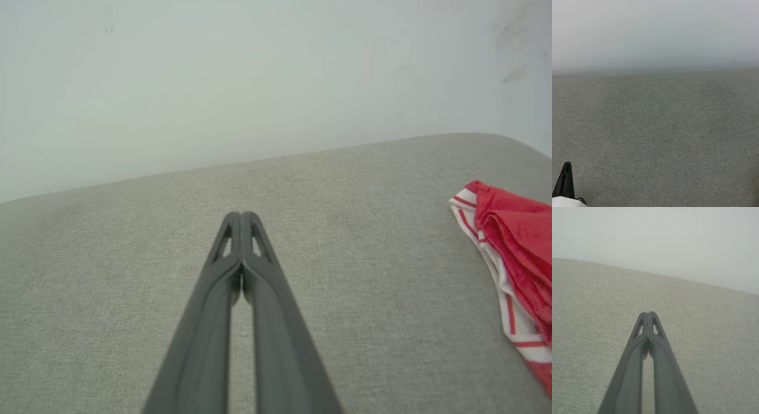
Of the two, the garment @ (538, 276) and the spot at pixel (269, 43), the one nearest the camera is the garment @ (538, 276).
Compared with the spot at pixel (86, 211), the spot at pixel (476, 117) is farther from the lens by 7.5in.
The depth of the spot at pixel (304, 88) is 22.4in.
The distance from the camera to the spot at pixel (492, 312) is 8.9in.
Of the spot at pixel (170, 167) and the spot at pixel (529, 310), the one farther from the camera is the spot at pixel (170, 167).
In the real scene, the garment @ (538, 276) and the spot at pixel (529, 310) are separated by 0.9in, point to point.
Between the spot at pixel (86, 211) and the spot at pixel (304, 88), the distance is 18.1in.
